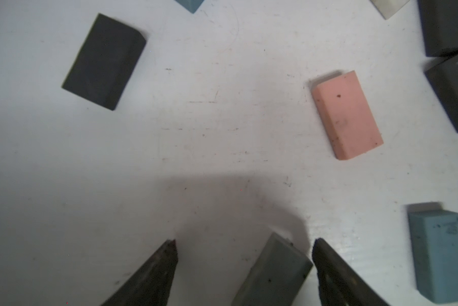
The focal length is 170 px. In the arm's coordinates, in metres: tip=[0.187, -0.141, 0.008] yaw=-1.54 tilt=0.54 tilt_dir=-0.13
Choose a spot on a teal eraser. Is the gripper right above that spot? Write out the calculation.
Teal eraser: pixel (278, 273)
Where the gripper would land: (242, 243)
Error right in the picture ≈ 0.019 m
Error up in the picture ≈ -0.011 m
Picture right, in the arm's axes = (cos(yaw), sin(yaw)) = (cos(-1.54), sin(-1.54)) = (0.031, -1.000)
Picture up, in the arm's axes = (-sin(yaw), cos(yaw)) = (1.000, 0.031)
Move = error right × picture right + error up × picture up = 0.019 × (0.031, -1.000) + (-0.011) × (1.000, 0.031) = (-0.010, -0.019) m
Target = tip + move = (0.187, -0.141) + (-0.010, -0.019) = (0.177, -0.160) m
Distance to move = √((-0.010)² + (-0.019)²) = 0.021 m
Lined up (within 0.02 m)? 0.021 ≥ 0.02, so no
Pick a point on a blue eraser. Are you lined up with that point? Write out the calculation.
Blue eraser: pixel (443, 276)
Where the gripper would land: (242, 243)
Error right in the picture ≈ 0.111 m
Error up in the picture ≈ -0.016 m
Picture right, in the arm's axes = (cos(yaw), sin(yaw)) = (cos(-1.54), sin(-1.54)) = (0.031, -1.000)
Picture up, in the arm's axes = (-sin(yaw), cos(yaw)) = (1.000, 0.031)
Move = error right × picture right + error up × picture up = 0.111 × (0.031, -1.000) + (-0.016) × (1.000, 0.031) = (-0.013, -0.111) m
Target = tip + move = (0.187, -0.141) + (-0.013, -0.111) = (0.174, -0.252) m
Distance to move = √((-0.013)² + (-0.111)²) = 0.112 m
Lined up (within 0.02 m)? 0.112 ≥ 0.02, so no
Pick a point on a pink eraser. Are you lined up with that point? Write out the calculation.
Pink eraser: pixel (346, 115)
Where the gripper would land: (242, 243)
Error right in the picture ≈ 0.059 m
Error up in the picture ≈ 0.068 m
Picture right, in the arm's axes = (cos(yaw), sin(yaw)) = (cos(-1.54), sin(-1.54)) = (0.031, -1.000)
Picture up, in the arm's axes = (-sin(yaw), cos(yaw)) = (1.000, 0.031)
Move = error right × picture right + error up × picture up = 0.059 × (0.031, -1.000) + 0.068 × (1.000, 0.031) = (0.070, -0.057) m
Target = tip + move = (0.187, -0.141) + (0.070, -0.057) = (0.257, -0.198) m
Distance to move = √(0.070² + (-0.057)²) = 0.090 m
Lined up (within 0.02 m)? 0.090 ≥ 0.02, so no
